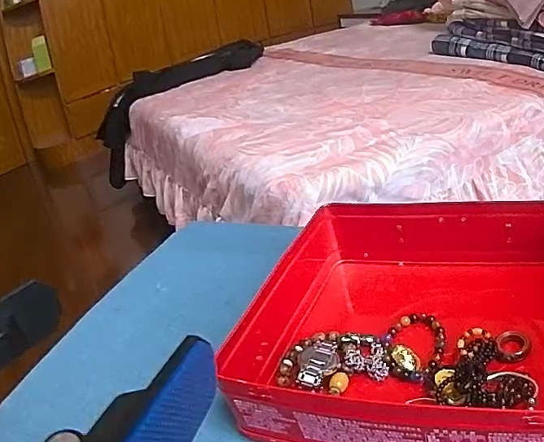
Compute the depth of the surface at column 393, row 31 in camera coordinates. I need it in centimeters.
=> 213.8cm.
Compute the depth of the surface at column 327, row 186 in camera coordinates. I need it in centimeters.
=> 80.6cm.
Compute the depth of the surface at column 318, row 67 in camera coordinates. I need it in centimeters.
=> 163.6cm.
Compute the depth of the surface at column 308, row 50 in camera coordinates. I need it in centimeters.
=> 201.1cm.
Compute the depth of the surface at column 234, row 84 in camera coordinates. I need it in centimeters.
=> 162.9cm.
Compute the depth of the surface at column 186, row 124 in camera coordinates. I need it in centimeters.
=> 128.9cm.
